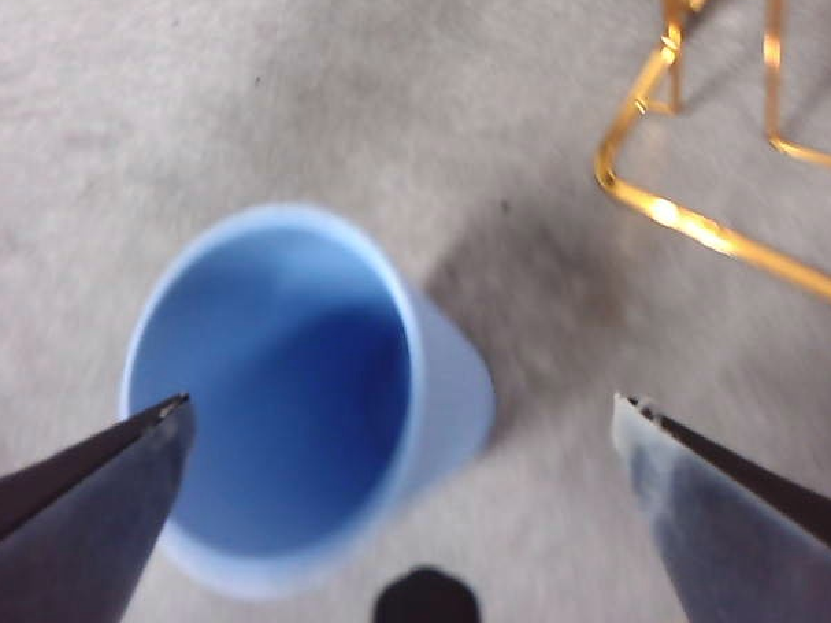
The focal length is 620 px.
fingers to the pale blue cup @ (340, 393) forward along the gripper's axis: 9.6 cm
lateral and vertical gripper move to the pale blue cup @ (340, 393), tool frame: 3.0 cm left / 4.6 cm down
